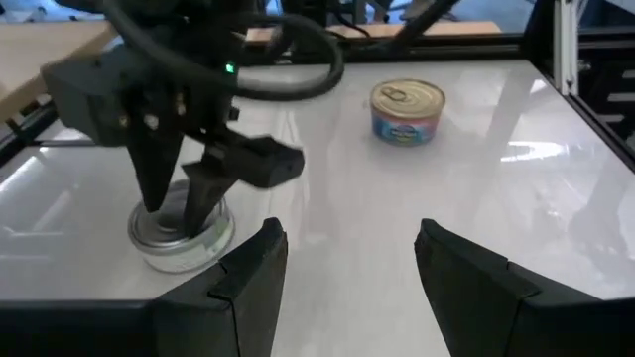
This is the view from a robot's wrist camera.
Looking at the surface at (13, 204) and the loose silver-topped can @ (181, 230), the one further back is the surface at (13, 204).
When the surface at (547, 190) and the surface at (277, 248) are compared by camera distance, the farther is the surface at (547, 190).
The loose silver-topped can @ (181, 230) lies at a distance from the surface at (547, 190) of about 347 millimeters.
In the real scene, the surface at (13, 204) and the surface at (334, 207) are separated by 349 millimeters, point to point.
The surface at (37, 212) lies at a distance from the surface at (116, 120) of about 261 millimeters.
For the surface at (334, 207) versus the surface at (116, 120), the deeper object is the surface at (334, 207).
